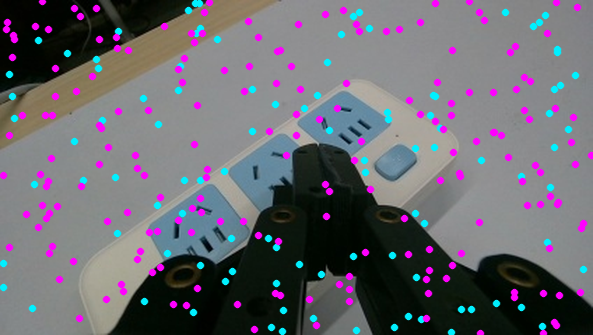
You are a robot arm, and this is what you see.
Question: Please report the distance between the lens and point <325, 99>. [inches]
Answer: approximately 6 inches

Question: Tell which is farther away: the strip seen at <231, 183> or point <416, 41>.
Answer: point <416, 41>

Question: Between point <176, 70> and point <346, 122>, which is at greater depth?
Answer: point <176, 70>

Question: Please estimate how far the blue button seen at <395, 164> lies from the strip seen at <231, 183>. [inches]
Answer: approximately 3 inches

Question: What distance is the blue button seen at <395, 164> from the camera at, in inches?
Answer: approximately 5 inches

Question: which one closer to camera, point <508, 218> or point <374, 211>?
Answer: point <374, 211>

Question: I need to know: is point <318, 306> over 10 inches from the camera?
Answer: no

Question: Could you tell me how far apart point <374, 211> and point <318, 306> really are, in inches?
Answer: approximately 3 inches

